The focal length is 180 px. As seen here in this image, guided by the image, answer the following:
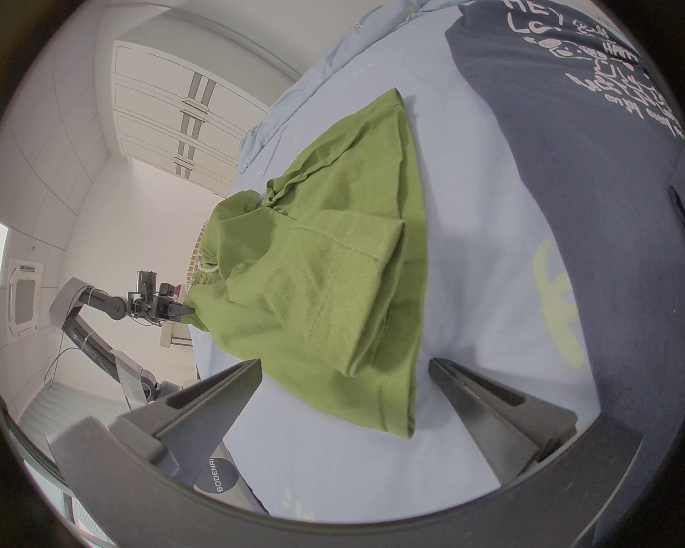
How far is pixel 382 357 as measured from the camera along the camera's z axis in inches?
3.15

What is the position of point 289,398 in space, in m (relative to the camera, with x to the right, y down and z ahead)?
(-0.040, 0.093, 0.120)

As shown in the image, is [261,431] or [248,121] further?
[248,121]

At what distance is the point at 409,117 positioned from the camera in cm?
11.7

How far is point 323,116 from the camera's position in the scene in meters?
0.264

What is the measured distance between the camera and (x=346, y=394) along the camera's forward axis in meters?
0.086

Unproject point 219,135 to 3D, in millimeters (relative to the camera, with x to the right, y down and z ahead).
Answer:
(-1029, -1155, 1135)

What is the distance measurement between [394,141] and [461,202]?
74mm

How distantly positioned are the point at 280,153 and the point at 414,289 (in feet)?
1.480

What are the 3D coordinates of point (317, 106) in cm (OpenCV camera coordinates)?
(-5.7, -37.5, 32.5)

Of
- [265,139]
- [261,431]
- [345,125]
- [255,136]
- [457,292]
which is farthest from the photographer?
[255,136]

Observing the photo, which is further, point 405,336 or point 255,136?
point 255,136

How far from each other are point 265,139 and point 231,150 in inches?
42.40

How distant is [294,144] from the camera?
31.6cm

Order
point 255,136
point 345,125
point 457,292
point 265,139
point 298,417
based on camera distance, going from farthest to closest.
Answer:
point 255,136 > point 265,139 > point 345,125 > point 298,417 > point 457,292

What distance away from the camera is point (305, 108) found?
1.345 feet

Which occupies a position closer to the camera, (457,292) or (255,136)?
(457,292)

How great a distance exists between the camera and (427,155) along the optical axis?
9.6 cm

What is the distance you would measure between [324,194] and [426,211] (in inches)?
3.44

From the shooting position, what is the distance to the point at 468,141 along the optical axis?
7.9 cm

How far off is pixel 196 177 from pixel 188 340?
2631 millimetres

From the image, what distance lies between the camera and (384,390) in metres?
0.074

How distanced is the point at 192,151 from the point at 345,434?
226.8 cm
